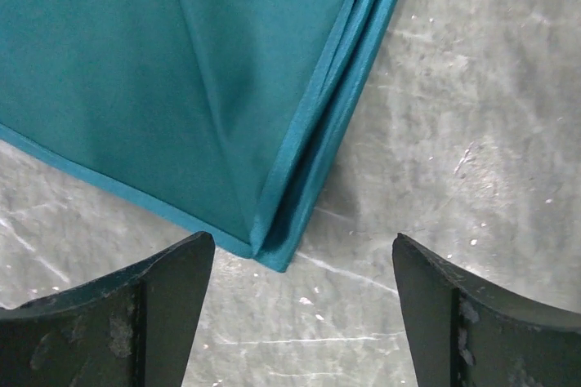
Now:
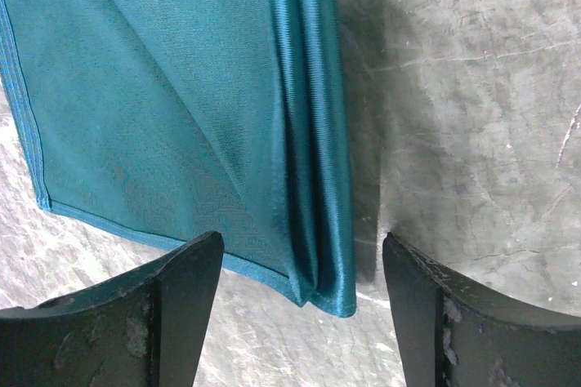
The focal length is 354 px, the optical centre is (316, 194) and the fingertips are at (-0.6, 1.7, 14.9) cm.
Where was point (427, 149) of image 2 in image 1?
[380, 147]
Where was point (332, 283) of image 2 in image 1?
[280, 244]
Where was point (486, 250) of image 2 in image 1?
[402, 226]
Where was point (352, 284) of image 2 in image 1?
[296, 245]
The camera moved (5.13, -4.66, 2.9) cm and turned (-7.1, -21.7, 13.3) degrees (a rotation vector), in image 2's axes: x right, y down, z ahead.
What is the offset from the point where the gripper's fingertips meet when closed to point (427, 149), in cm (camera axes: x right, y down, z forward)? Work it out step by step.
Same point in image 1: (380, 147)
Lens distortion: small
Corrected for the turn = (380, 147) rotated by (7.1, 21.7, -13.3) degrees = (518, 57)
Shift in y = 57 − 149 = -92 px
Pixels from centre = 57 − 194 = -137 px
Depth = (focal length × move down − pixels from centre × move ahead) / shift = (354 × (-4.66) − (-137) × 2.9) / (-92) = (-1649.64 − (-397.3)) / (-92) = -1252.34 / (-92) = 13.6 cm
Right of the camera = (x − centre x) × depth / focal length = (427 − 316) × 13.6 / 354 = 4.3 cm
Down from the camera = (y − centre y) × depth / focal length = (149 − 194) × 13.6 / 354 = -1.7 cm
Offset = (right, down, depth) − fingertips = (4.3, -1.7, 13.6) − (-0.6, 1.7, 14.9) = (4.9, -3.4, -1.3) cm
Between the fingers? no
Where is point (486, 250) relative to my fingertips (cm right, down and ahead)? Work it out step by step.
Same point in image 1: (402, 226)
Lens distortion: small
Corrected for the turn = (402, 226) rotated by (7.1, 21.7, -13.3) degrees = (567, 141)
Shift in y = 141 − 250 = -109 px
Pixels from centre = 141 − 194 = -53 px
Depth = (focal length × move down − pixels from centre × move ahead) / shift = (354 × (-4.66) − (-53) × 2.9) / (-109) = (-1649.64 − (-153.7)) / (-109) = -1495.94 / (-109) = 13.7 cm
Right of the camera = (x − centre x) × depth / focal length = (486 − 316) × 13.7 / 354 = 6.6 cm
Down from the camera = (y − centre y) × depth / focal length = (250 − 194) × 13.7 / 354 = 2.2 cm
Offset = (right, down, depth) − fingertips = (6.6, 2.2, 13.7) − (-0.6, 1.7, 14.9) = (7.2, 0.5, -1.2) cm
Between the fingers? no
